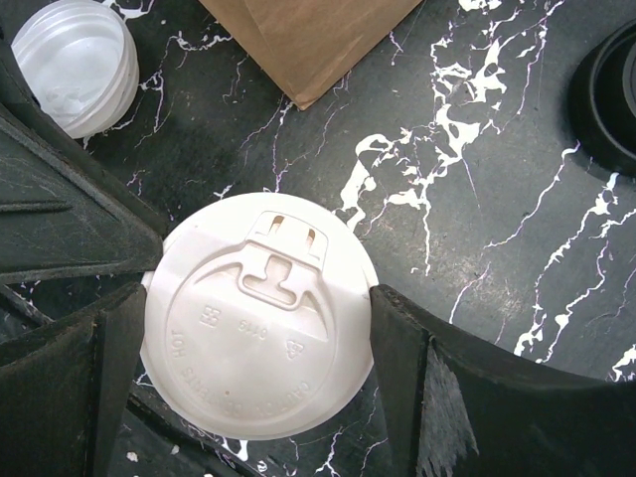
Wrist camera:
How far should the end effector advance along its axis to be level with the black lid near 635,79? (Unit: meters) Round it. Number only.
0.12
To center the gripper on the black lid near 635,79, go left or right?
right
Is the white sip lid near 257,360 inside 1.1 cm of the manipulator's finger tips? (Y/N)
N.
